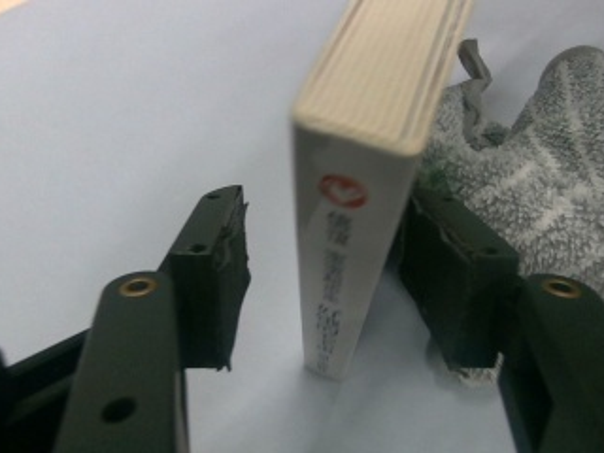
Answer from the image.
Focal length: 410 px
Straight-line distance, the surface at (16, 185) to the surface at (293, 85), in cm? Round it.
16
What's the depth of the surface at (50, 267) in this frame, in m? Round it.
0.18
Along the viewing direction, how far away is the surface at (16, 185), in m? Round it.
0.20
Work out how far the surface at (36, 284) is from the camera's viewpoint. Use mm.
177
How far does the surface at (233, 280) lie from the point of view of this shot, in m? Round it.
0.09
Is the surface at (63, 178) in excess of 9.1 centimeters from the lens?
yes
